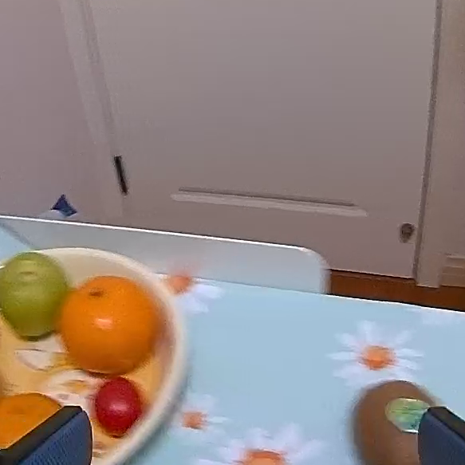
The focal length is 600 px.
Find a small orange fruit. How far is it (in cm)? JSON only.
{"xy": [107, 325], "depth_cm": 33.5}
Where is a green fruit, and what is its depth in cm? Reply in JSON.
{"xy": [32, 285], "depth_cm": 36.2}
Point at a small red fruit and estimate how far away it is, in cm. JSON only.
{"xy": [116, 404], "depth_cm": 31.0}
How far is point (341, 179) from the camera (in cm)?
137.1
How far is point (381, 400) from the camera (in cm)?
29.6
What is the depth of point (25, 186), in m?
1.240
